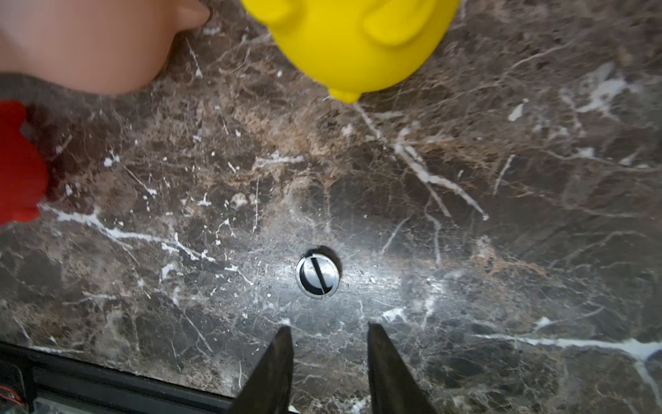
- depth from camera for the loose black plug
(in cm)
- 19.4 cm
- need width of the loose black plug
(in cm)
- 4.0 cm
